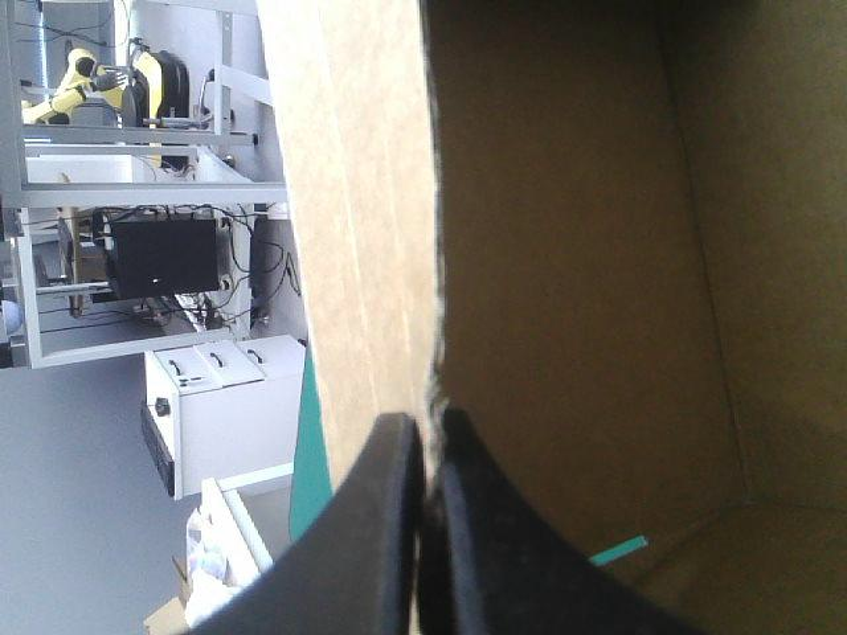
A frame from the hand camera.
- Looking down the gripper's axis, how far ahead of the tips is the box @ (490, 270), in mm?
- 80 mm
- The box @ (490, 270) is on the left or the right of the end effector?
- right
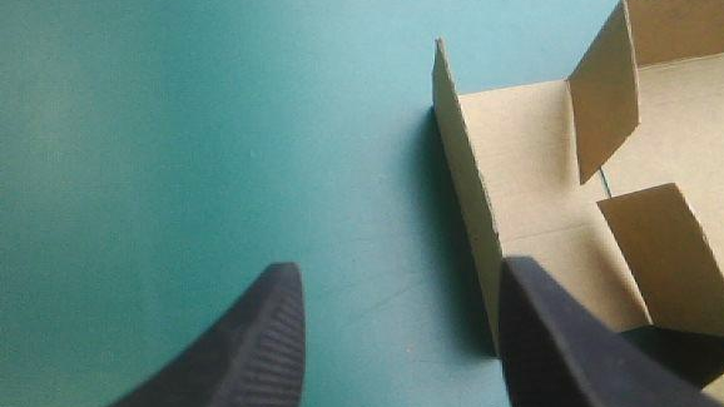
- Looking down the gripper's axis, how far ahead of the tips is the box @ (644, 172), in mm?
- 294 mm
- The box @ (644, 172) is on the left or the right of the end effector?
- right
